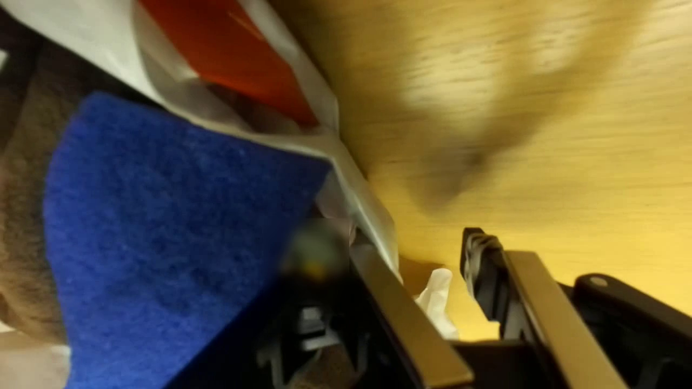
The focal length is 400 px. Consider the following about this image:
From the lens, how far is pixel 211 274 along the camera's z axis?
0.351 feet

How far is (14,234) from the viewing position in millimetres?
110

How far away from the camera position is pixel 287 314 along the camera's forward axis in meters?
0.099

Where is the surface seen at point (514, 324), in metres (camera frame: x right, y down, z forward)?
(0.052, 0.040, 0.124)

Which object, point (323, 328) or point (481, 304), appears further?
point (481, 304)

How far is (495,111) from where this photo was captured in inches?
5.18

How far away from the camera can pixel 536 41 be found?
10.8 cm

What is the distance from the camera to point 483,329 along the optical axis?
345 millimetres

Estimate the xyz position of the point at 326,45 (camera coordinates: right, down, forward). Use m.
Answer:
(-0.007, -0.047, 0.122)

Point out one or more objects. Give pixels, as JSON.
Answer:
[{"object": "bag", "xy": [435, 302]}]

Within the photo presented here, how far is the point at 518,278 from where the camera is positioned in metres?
0.123

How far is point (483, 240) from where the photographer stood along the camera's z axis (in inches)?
6.09

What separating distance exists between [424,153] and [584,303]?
0.075 meters

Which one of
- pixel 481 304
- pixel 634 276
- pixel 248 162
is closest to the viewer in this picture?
pixel 248 162

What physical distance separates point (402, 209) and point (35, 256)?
145 mm

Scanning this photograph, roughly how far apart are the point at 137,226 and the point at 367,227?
0.073 m

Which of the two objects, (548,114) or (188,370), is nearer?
(188,370)

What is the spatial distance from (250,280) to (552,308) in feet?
0.258
